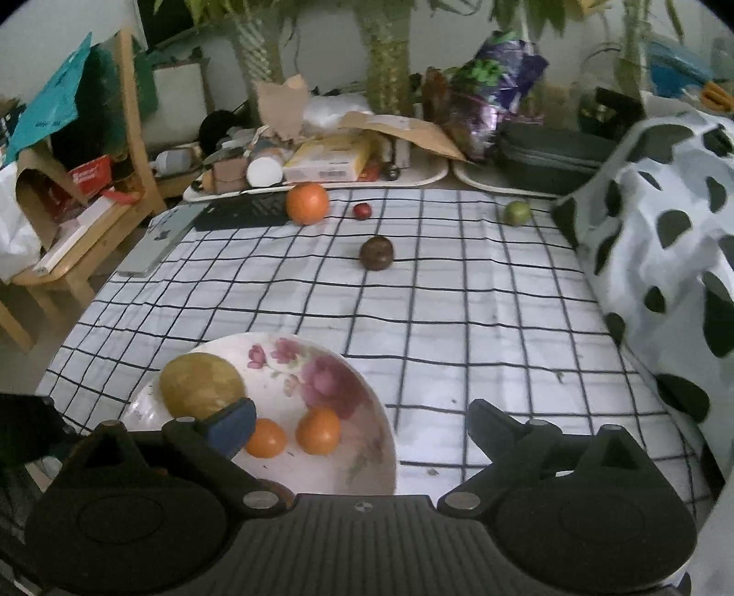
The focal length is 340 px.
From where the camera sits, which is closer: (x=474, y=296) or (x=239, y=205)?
(x=474, y=296)

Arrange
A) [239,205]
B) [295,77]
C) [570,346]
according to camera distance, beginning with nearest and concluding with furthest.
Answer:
[570,346], [239,205], [295,77]

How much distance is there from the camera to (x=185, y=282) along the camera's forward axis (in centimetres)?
35.4

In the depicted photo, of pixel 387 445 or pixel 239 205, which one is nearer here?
pixel 387 445

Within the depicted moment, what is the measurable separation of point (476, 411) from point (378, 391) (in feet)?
0.395

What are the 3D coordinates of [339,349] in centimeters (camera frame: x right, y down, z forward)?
(-1.9, 2.3, 26.6)

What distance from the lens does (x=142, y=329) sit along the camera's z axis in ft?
1.012

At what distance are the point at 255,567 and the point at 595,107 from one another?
630 millimetres

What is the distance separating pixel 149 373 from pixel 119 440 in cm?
23.8

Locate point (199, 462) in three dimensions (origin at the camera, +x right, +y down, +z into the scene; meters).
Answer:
(-0.038, 0.033, 0.068)

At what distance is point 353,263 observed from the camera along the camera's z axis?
335 millimetres

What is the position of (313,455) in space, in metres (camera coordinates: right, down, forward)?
(-0.032, 0.086, 0.204)

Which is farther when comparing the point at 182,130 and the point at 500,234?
the point at 182,130

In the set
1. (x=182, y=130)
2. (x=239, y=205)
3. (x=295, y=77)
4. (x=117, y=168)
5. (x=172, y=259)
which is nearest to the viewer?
(x=172, y=259)

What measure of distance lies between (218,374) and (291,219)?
24.5 centimetres

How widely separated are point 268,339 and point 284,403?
48 millimetres

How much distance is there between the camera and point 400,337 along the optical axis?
0.267m

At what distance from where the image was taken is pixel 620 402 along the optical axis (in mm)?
199

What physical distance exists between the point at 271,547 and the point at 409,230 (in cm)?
35.3

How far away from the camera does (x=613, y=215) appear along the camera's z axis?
0.271 metres

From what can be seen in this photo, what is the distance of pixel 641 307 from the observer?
8.82 inches

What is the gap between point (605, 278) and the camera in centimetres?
25.4

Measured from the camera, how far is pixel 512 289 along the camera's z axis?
0.287m
